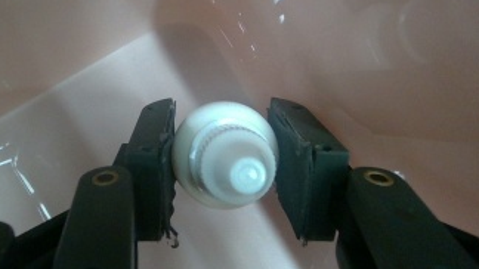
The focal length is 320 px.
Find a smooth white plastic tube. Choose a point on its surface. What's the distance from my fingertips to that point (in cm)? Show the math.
Where the fingertips would meet: pixel (219, 124), depth ~ 11.2 cm
Smooth white plastic tube: pixel (223, 154), depth ~ 7.3 cm
Forward = object depth - fingertip depth = 7.3 - 11.2 = -3.9 cm
Right of the fingertips ~ -0.2 cm
Down from the fingertips ~ 0.4 cm
Straight-line distance = sqrt(forward**2 + right**2 + down**2) = sqrt((-3.9)**2 + (-0.2)**2 + 0.4**2) = 3.9 cm
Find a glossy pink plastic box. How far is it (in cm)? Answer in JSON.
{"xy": [30, 40], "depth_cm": 14.2}
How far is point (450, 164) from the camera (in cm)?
14.0
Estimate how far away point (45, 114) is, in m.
0.14
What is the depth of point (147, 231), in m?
0.07
